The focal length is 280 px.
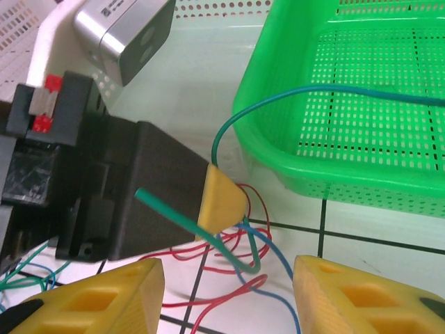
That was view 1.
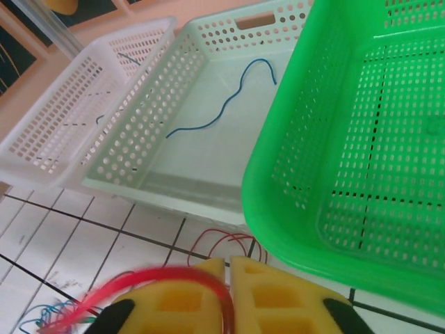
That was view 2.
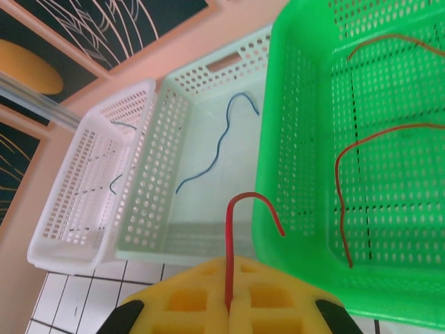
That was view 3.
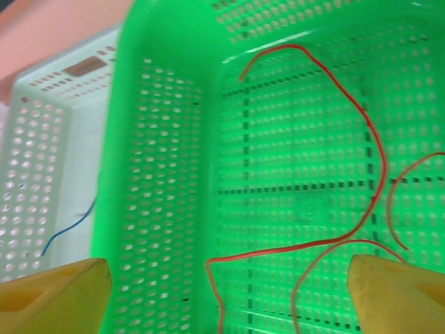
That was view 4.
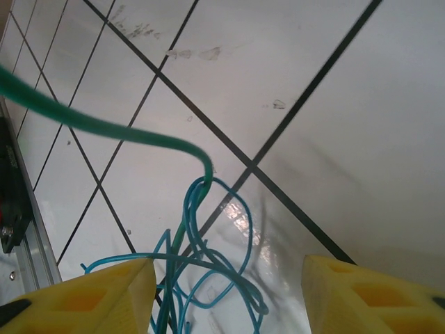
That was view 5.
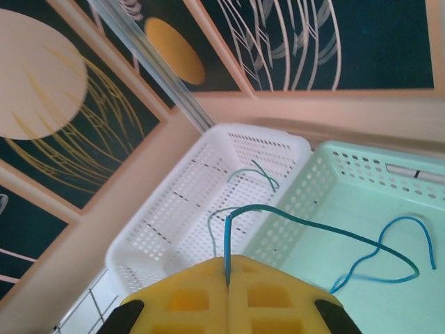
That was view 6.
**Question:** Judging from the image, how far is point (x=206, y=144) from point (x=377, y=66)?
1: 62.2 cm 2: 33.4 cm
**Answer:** 2

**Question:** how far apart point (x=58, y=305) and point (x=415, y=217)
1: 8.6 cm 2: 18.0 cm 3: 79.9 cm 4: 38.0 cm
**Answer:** 3

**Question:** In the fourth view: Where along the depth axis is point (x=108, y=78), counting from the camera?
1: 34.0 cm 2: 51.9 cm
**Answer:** 1

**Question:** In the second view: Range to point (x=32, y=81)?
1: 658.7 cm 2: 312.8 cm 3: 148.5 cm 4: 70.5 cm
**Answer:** 4

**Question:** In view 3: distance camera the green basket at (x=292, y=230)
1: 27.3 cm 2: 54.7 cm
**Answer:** 1

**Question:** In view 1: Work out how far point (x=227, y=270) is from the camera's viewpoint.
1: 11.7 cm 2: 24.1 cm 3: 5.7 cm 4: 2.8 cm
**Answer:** 2

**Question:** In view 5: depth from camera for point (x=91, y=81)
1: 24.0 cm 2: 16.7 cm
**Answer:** 1

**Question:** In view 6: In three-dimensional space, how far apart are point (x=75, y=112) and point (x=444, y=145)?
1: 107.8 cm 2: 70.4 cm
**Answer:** 2

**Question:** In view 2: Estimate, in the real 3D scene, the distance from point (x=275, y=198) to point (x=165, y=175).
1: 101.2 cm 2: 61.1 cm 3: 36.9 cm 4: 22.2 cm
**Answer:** 4

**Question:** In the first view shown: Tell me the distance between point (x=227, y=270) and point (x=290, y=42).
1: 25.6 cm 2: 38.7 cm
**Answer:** 1

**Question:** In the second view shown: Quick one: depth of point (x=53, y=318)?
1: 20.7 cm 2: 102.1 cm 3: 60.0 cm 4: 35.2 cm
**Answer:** 4

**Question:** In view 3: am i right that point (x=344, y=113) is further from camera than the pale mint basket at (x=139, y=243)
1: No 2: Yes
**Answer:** 1

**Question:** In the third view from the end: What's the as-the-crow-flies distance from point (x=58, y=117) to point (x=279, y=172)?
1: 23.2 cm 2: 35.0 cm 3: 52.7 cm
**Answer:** 2

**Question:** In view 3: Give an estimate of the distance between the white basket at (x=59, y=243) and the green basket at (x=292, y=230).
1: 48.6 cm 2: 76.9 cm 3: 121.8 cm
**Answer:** 1

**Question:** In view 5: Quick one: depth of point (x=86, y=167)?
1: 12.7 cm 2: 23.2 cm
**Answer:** 2

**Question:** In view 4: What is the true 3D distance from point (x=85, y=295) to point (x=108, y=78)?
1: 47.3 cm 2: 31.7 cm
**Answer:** 2

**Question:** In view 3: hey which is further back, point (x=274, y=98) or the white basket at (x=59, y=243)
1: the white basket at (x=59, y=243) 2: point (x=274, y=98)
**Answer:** 1

